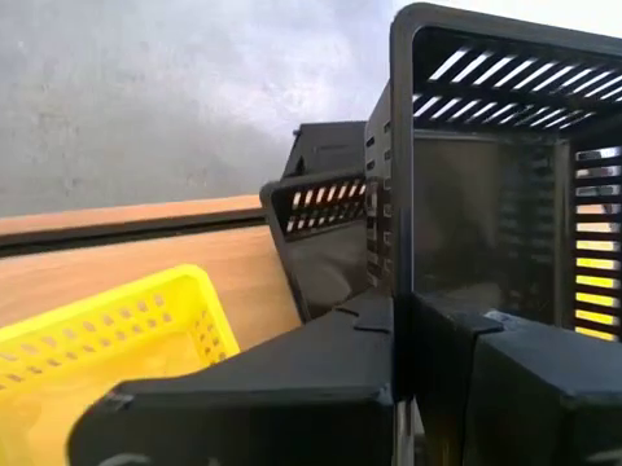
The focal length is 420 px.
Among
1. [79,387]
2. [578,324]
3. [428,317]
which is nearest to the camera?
[428,317]

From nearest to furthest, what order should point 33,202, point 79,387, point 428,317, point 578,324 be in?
point 428,317 < point 578,324 < point 79,387 < point 33,202

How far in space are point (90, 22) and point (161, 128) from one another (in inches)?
14.97

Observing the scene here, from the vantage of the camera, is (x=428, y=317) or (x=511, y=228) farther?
(x=511, y=228)

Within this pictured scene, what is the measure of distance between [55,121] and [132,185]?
0.254 metres

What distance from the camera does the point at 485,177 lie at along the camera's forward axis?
181 mm

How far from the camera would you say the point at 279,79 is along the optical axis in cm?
136.2

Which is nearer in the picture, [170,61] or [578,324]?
[578,324]

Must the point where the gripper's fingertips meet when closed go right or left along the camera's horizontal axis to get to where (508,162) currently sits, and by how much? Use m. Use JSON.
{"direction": "right", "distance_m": 0.068}

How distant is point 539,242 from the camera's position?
0.183m

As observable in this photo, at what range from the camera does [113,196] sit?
1111 millimetres

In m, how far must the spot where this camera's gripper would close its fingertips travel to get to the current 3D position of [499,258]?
0.099

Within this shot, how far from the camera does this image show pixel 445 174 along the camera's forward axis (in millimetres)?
177

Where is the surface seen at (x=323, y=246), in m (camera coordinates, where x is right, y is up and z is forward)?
(0.009, -0.009, 0.277)

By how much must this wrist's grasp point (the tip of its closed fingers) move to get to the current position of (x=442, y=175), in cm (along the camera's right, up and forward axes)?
(3.5, 4.5, 6.9)

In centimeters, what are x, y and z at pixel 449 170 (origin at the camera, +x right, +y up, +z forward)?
(6.0, 2.7, 17.7)

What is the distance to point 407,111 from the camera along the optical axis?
0.094m

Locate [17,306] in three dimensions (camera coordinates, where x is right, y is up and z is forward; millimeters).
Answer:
(-141, -36, 217)

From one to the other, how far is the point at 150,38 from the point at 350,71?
629 millimetres

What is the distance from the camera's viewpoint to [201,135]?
122.8cm

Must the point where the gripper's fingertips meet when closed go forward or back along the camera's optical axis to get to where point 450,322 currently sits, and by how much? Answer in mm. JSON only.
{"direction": "back", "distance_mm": 40}

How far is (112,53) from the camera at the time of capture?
1242 millimetres

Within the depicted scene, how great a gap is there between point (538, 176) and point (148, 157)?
3.722 feet

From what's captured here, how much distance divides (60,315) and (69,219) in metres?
0.112

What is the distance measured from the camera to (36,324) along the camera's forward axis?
0.580 feet

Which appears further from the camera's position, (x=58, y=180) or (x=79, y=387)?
(x=58, y=180)

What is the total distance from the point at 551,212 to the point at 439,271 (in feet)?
0.200
